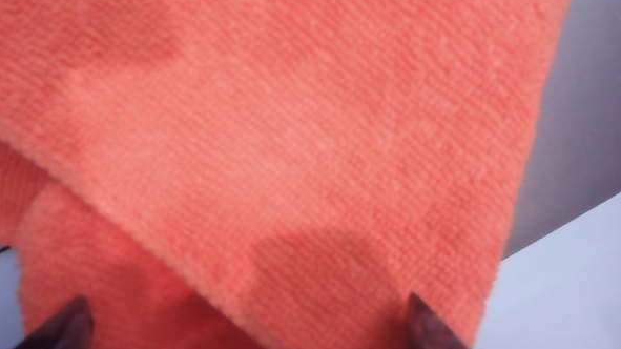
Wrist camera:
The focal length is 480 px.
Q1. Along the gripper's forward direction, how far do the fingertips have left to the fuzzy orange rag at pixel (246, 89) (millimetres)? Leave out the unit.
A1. 37

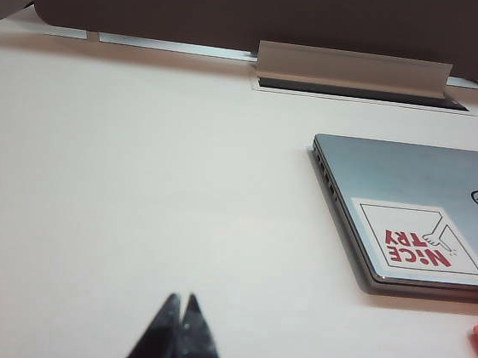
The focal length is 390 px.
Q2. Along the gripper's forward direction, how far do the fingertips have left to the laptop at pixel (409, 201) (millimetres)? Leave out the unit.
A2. 253

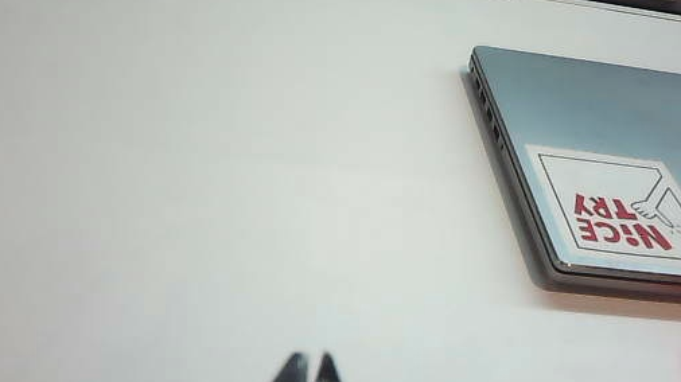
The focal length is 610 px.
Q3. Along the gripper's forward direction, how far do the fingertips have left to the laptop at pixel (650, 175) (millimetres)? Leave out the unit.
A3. 256

